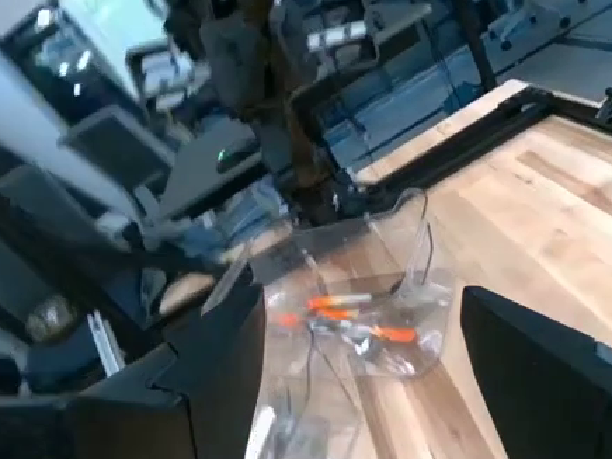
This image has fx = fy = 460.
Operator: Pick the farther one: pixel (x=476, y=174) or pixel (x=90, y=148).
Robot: pixel (x=90, y=148)
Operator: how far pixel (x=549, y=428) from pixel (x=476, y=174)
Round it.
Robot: 24 in
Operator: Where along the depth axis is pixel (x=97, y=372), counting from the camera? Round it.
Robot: 30 in
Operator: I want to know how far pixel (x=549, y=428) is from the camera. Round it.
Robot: 3 in
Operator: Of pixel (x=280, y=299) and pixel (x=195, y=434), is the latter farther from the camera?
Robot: no
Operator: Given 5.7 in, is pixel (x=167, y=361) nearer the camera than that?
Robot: yes
